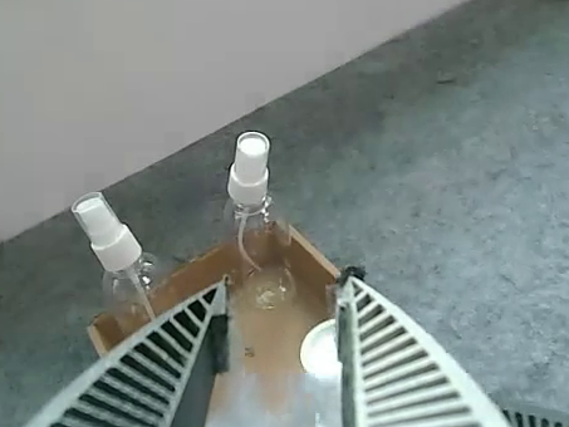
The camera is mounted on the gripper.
the depth at the box floor seen at x=270, y=344?
A. 269 millimeters B. 382 millimeters C. 190 millimeters
Answer:
B.
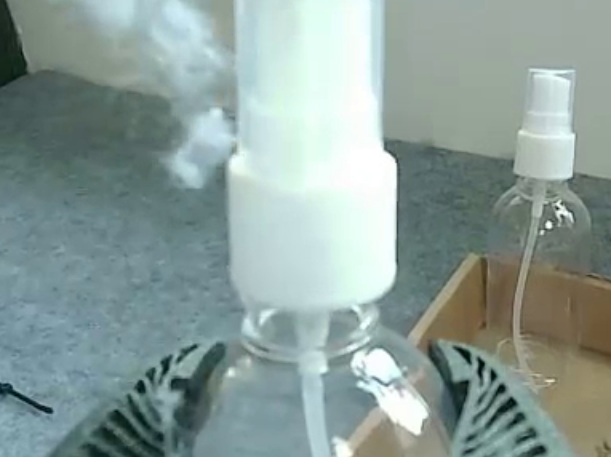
the depth at point x=563, y=203?
A. 278 millimeters B. 75 millimeters C. 144 millimeters
Answer:
A.
